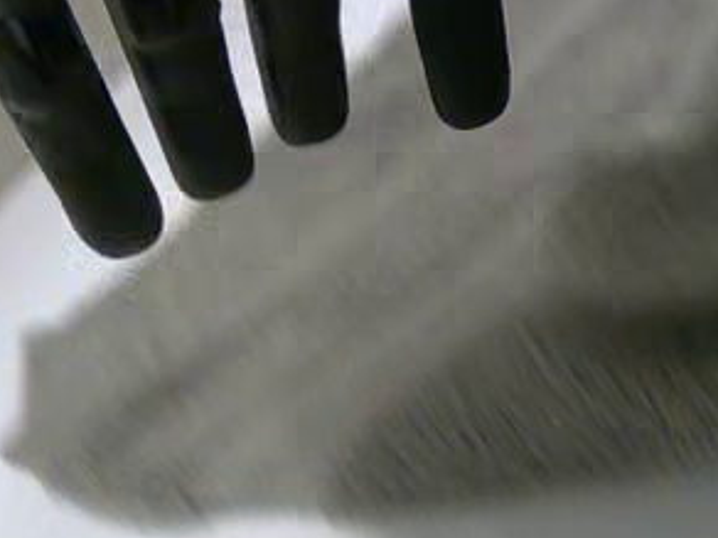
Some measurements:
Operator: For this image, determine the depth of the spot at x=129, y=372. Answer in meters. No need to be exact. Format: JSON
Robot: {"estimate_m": 0.37}
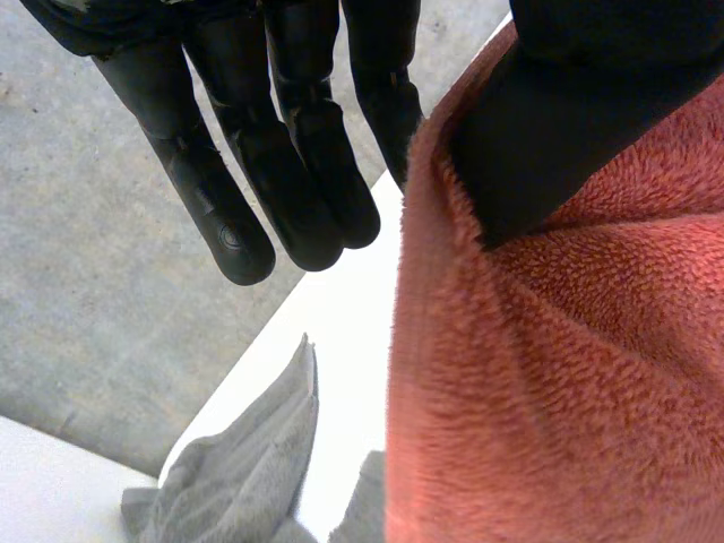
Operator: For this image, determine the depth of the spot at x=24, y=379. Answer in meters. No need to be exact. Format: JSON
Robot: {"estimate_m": 0.55}
